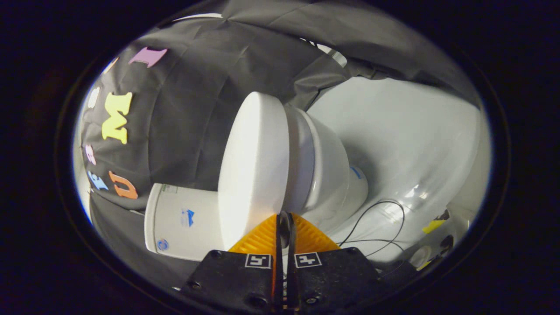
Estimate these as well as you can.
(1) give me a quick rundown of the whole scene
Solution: A wrist or gripper camera looks at a white toilet with its lid up, next to a large white curved surface. Dark fabric hangs behind it with colorful letters stuck on the left side. The gripper's orange fingers and black jaws with square markers are at the bottom.
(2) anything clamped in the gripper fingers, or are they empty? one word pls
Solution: Unsure
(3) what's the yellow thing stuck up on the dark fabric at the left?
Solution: A letter M
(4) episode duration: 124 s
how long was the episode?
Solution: 124 s
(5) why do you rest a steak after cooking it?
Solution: So it keeps its juices
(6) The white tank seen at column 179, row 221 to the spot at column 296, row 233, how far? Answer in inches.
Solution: Looks like 19.0 inches.
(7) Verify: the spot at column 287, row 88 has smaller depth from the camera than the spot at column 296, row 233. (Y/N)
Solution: N.
